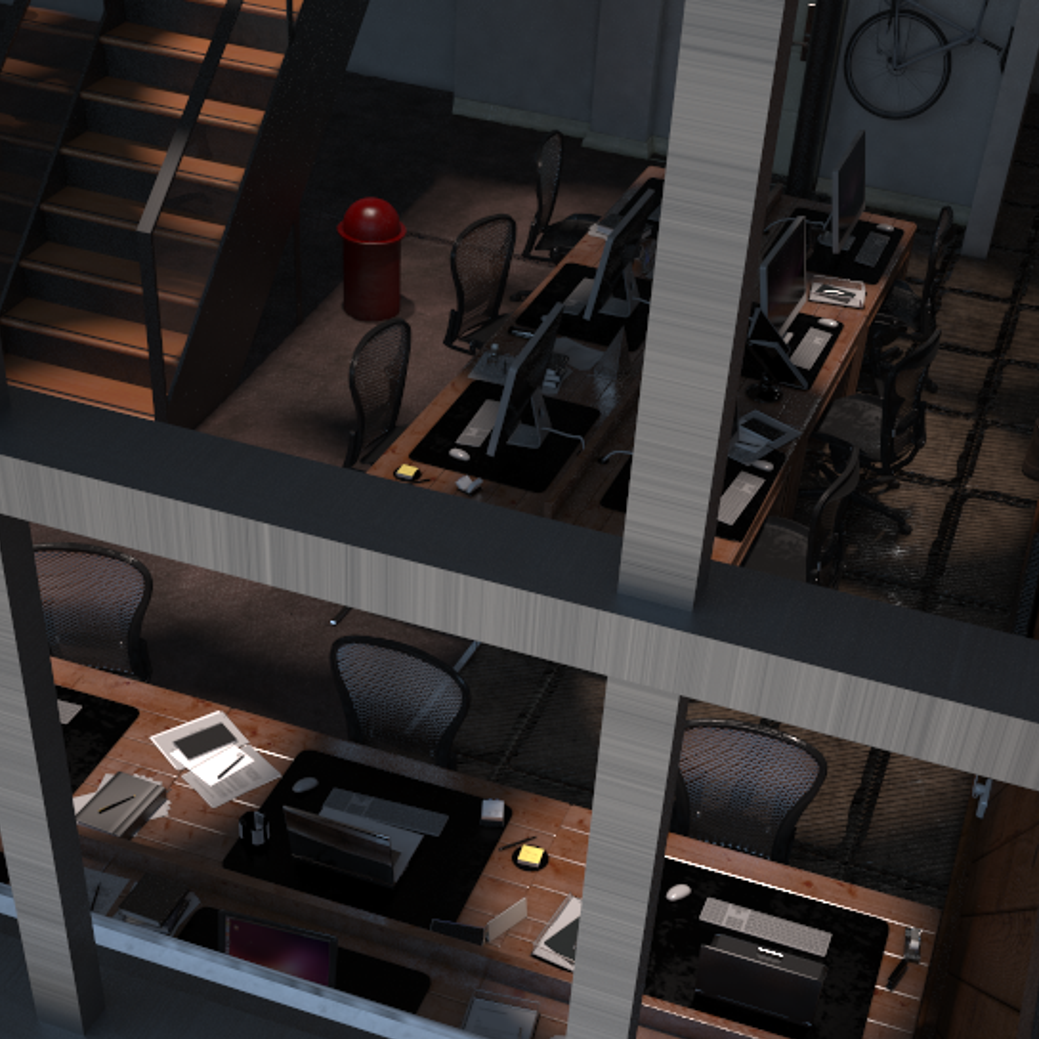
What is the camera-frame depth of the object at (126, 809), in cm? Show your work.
Opposite edges: (77, 821), (165, 787)
Real size parallel to the image plane: about 33.2 cm
Size in pixels = sqrt((165 - 77)^2 + (821 - 787)^2) = 94 px
Focal length: about 1690 px
Depth = focal length * real size / size in pixels = 1690 * 33.2 / 94 = 596.9 cm
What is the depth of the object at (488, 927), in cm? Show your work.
Opposite edges: (432, 930), (526, 906)
Real size parallel to the image plane: about 32.6 cm
Size in pixels = sqrt((526 - 432)^2 + (930 - 906)^2) = 97 px
Depth = focal length * real size / size in pixels = 1690 * 32.6 / 97 = 568.0 cm
